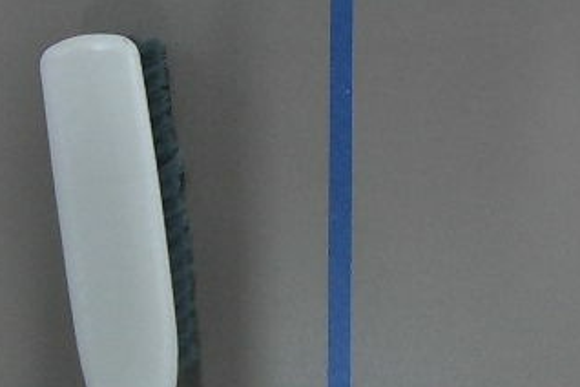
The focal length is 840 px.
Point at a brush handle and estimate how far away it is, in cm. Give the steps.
Location: (90, 73)
Endpoints: (68, 286), (169, 272)
Size in the image = √((169 - 68)² + (286 - 272)²) = 102 px
Real size ≈ 3.8 cm
Depth = focal length · real size / size in the image = 840 · 3.8 / 102 = 31.3 cm
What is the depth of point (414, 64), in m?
0.371
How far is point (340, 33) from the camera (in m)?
0.372
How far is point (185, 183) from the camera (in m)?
0.371
